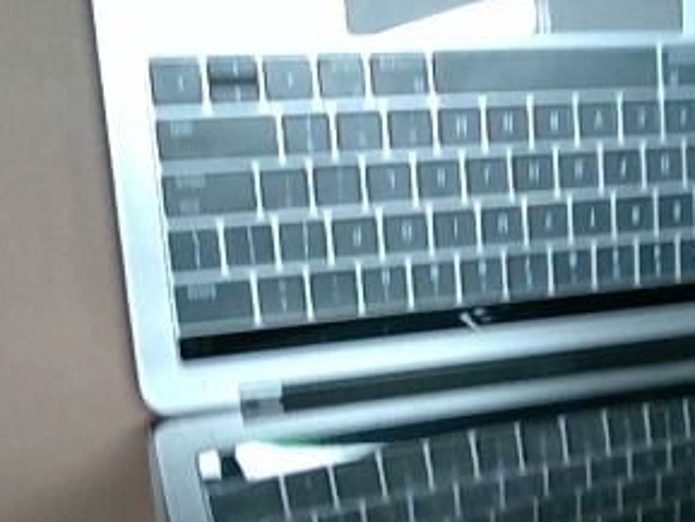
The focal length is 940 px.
### From this vantage point, how far off is the spot at (619,297) (mm)? Tell me briefly.
Around 355 millimeters.

### From this vantage point, how far off is the spot at (174,208) (mm)? Tell me briefly.
Around 316 millimeters.

### From this vantage point, how far off is the spot at (628,304) (mm)? Tell me briefly.
Around 356 millimeters.

### From this vantage point, how far off is the spot at (587,482) (mm)? Tell me briefly.
Around 292 millimeters.

